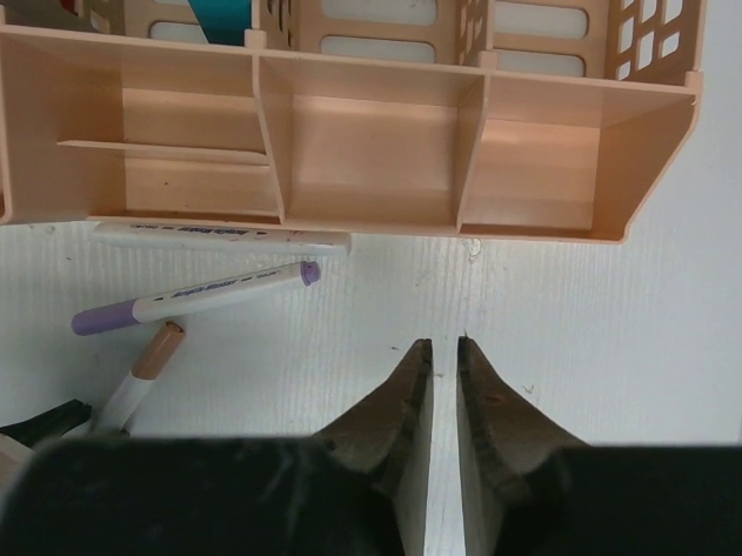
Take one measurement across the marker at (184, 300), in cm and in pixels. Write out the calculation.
True size ≈ 12.7 cm
Edge pixels: (71, 326), (320, 270)
Apparent size = √((320 − 71)² + (326 − 270)²) = 255 px
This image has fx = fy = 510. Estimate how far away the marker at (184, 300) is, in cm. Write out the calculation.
Depth = focal length × true size ÷ apparent size = 510 × 12.7 ÷ 255 = 25.4 cm
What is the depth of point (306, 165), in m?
0.24
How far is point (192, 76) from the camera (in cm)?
20.9
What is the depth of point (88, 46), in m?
0.17
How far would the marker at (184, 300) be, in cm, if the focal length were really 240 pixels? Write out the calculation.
Depth = focal length × true size ÷ apparent size = 240 × 12.7 ÷ 255 = 12.0 cm
